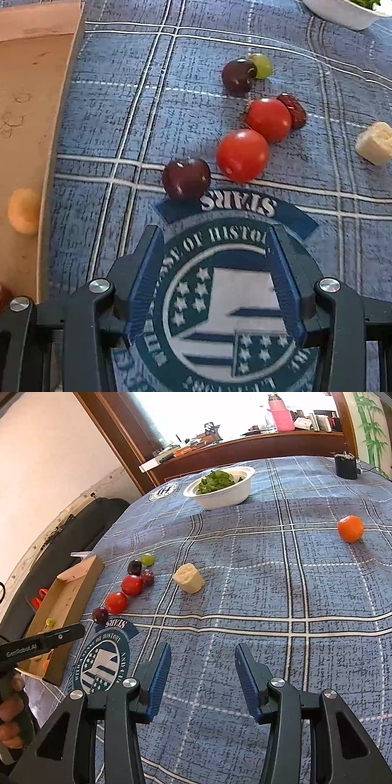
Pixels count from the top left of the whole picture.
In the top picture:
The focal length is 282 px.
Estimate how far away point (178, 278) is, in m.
0.15
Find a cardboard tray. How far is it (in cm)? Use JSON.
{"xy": [59, 97], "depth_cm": 15.7}
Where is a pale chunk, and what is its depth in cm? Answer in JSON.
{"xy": [377, 143], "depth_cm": 19.3}
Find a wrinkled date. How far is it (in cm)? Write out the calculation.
Position in the image: (293, 109)
Edges: (285, 93), (301, 127)
Size in pixels = sqrt((301 - 285)^2 + (127 - 93)^2) = 38 px
Real size ≈ 2.9 cm
Distance from the camera = focal length * real size / size in pixels = 282 * 2.9 / 38 = 21.5 cm
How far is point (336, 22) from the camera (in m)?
0.30
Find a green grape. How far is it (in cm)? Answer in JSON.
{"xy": [259, 63], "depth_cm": 22.5}
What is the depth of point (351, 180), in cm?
20.0
